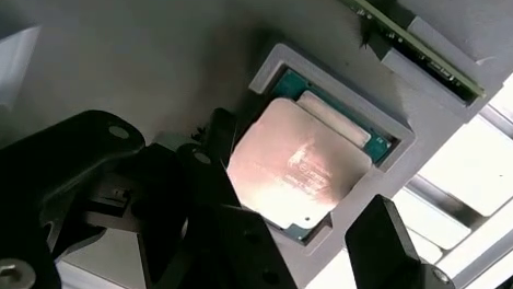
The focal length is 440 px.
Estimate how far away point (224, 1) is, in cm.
13.6
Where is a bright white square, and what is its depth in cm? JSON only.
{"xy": [481, 166], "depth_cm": 17.5}
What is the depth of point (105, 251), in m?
0.195
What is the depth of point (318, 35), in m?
0.141
